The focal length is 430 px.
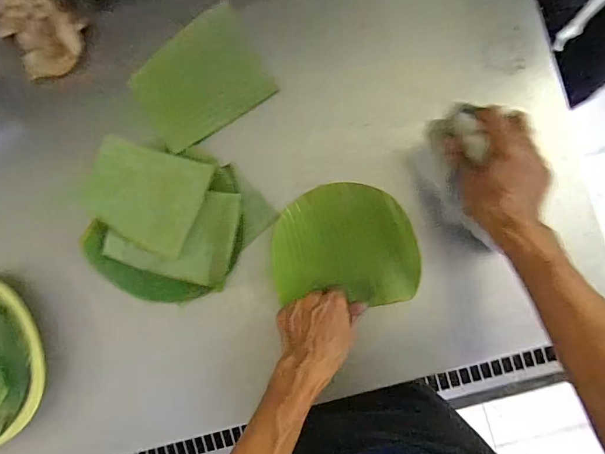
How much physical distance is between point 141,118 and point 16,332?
329 mm

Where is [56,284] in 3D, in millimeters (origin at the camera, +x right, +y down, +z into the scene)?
(-358, 83, 606)

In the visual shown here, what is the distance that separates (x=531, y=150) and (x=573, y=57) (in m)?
0.860

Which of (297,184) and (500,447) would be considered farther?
(500,447)

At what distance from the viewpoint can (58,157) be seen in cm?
60.0

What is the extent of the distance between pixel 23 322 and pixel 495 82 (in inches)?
27.42

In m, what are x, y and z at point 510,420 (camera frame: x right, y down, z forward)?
(0.739, 0.693, 1.530)

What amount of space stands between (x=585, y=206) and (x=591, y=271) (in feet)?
0.268

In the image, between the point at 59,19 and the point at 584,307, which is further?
the point at 59,19

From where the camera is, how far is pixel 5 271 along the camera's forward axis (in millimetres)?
594

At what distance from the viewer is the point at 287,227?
0.566 meters

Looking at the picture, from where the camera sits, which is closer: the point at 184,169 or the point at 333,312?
the point at 333,312

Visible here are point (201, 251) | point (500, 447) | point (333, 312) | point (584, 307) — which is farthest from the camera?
point (500, 447)

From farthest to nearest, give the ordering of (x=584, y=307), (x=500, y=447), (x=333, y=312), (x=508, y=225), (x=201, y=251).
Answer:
(x=500, y=447) → (x=201, y=251) → (x=333, y=312) → (x=508, y=225) → (x=584, y=307)

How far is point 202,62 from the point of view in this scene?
60.3 cm

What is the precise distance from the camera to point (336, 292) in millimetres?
501

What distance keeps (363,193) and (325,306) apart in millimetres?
159

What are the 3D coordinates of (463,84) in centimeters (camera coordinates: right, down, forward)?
(20.9, -18.4, 59.2)

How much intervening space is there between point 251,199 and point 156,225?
129mm

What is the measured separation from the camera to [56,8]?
56.6 centimetres

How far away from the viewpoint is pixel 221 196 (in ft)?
1.820

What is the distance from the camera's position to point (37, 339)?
1.808 feet

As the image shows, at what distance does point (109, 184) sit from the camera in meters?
0.564
